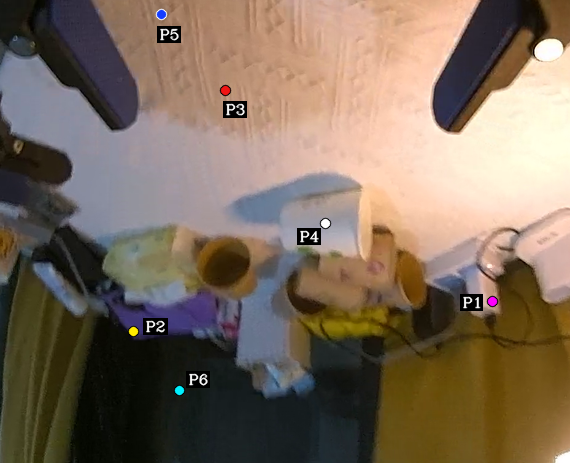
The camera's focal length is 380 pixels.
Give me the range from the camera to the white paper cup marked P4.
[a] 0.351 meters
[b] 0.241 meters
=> a
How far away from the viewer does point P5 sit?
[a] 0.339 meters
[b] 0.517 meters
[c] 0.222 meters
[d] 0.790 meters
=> c
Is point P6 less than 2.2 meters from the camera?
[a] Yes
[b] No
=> a
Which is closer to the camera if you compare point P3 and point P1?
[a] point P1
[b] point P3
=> b
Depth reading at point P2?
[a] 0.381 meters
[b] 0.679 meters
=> b
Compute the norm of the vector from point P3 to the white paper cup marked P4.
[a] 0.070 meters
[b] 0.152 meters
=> b
